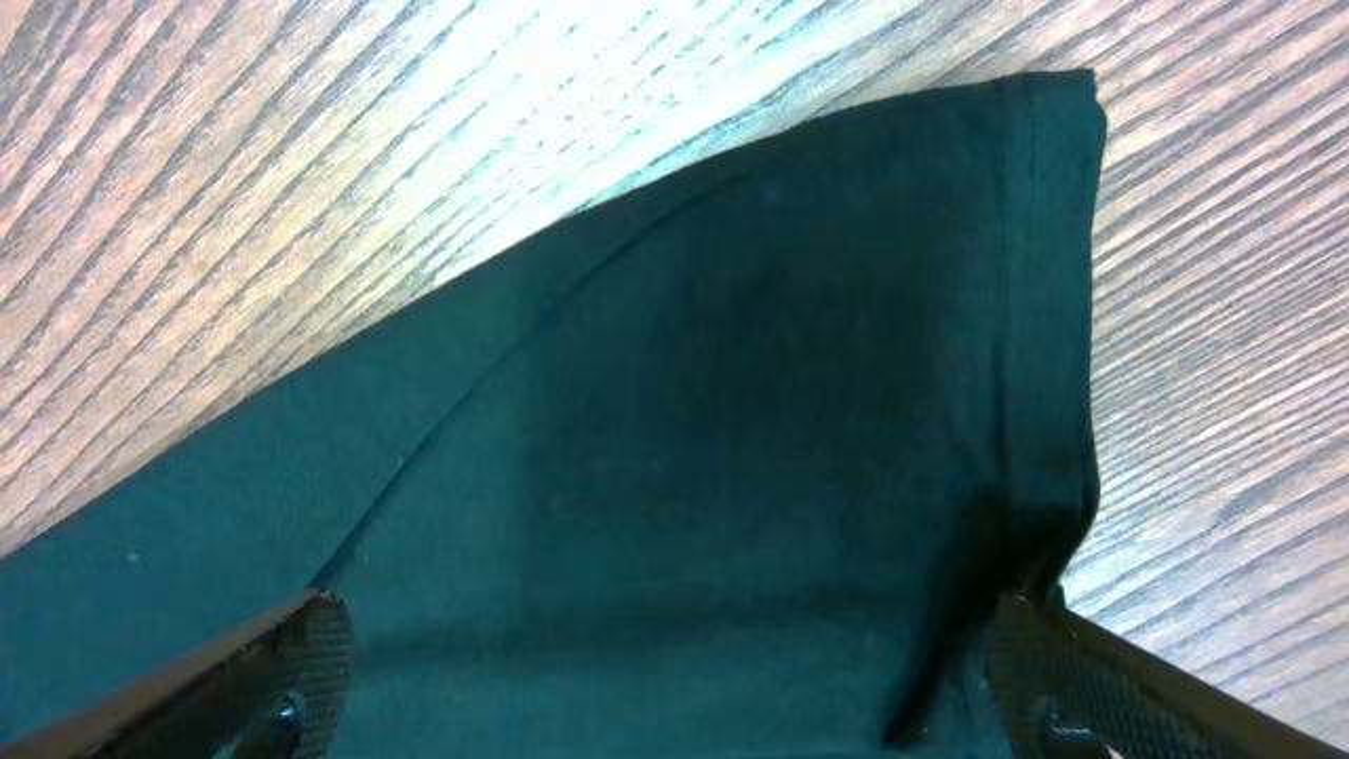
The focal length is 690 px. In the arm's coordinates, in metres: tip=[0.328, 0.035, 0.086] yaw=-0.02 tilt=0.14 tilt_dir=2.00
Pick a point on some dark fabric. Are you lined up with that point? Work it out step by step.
Dark fabric: at (700, 450)
Going straight down, the gripper lands at: (691, 402)
Offset right in the image ≈ 0.002 m
Offset up in the image ≈ -0.014 m
Image right, in the arm's axes = (cos(yaw), sin(yaw)) = (cos(-0.02), sin(-0.02)) = (1.000, -0.020)
Image up, in the arm's axes = (-sin(yaw), cos(yaw)) = (0.020, 1.000)
Move = offset right × image right + offset up × image up = 0.002 × (1.000, -0.020) + (-0.014) × (0.020, 1.000) = (0.002, -0.014) m
Goal = tip + move = (0.328, 0.035) + (0.002, -0.014) = (0.330, 0.021) m
Length of the move = √(0.002² + (-0.014)²) = 0.014 m
Lined up (within 0.02 m)? 0.014 < 0.02, so yes
